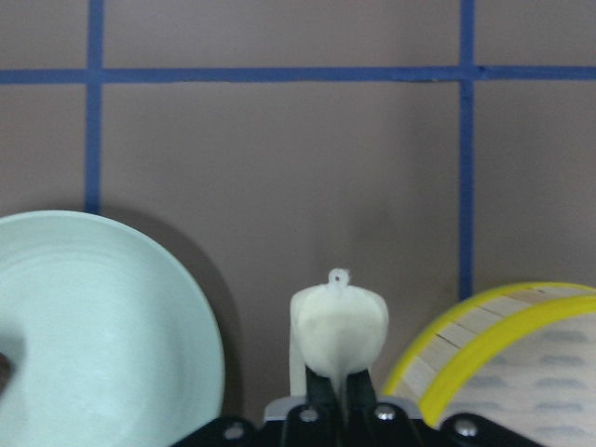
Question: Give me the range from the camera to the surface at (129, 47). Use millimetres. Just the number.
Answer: 277

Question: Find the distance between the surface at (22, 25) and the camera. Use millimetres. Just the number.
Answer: 274

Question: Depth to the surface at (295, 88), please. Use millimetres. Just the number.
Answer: 283

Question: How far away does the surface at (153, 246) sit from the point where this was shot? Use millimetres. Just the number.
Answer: 249

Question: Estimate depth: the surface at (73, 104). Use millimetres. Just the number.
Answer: 274

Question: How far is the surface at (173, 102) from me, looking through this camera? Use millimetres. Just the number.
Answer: 278

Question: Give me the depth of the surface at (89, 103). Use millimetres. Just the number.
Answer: 275

